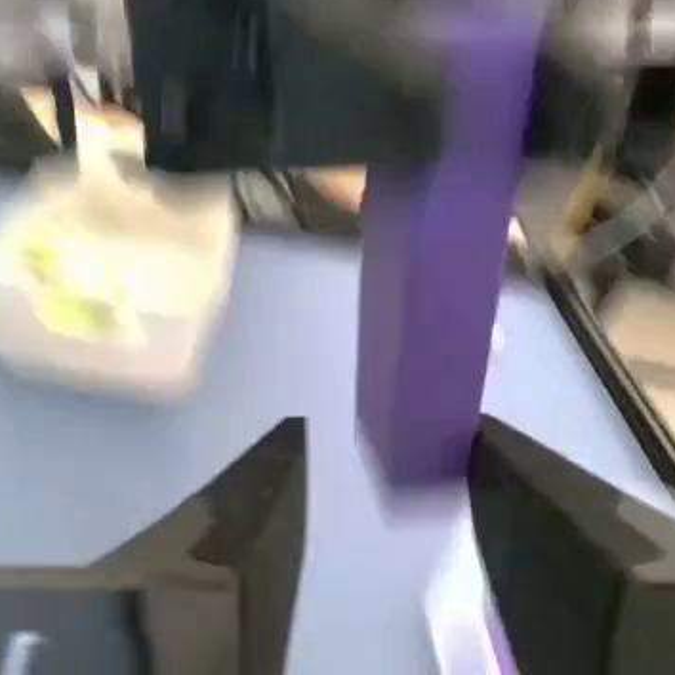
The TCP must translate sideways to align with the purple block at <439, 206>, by 0.2 inches to the right.
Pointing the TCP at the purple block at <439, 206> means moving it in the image up.
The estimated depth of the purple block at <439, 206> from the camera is 3.1 inches.
